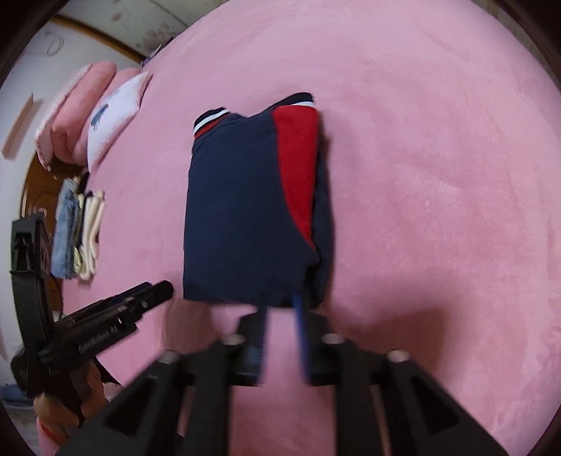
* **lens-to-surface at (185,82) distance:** 0.405 m
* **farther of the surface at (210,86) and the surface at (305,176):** the surface at (210,86)
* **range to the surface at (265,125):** 0.176 m
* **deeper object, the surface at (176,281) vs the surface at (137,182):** the surface at (137,182)
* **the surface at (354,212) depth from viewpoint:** 0.173 m
